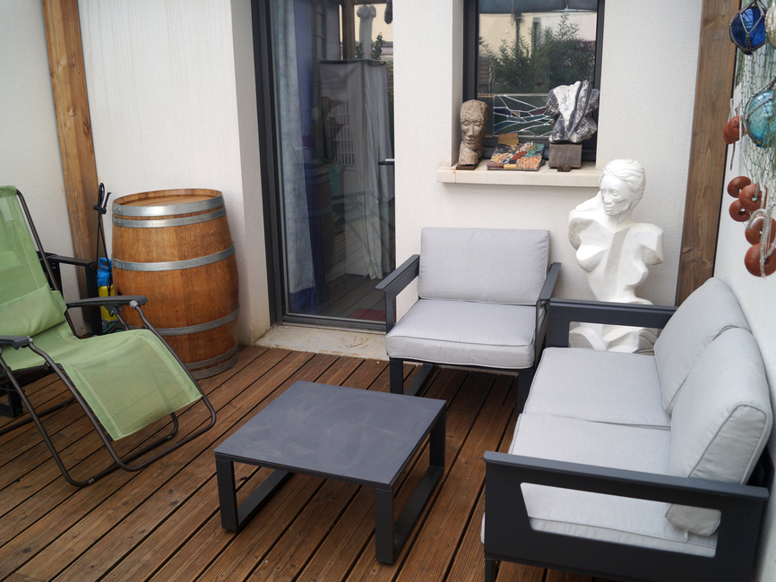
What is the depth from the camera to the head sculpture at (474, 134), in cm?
338.8
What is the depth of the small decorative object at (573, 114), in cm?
323.5
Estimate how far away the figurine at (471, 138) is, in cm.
338.8
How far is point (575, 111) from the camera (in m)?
3.160
